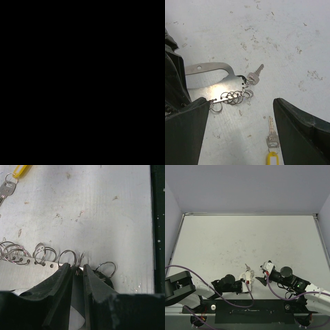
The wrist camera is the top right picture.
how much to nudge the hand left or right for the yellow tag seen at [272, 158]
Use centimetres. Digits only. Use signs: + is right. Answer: +5.1
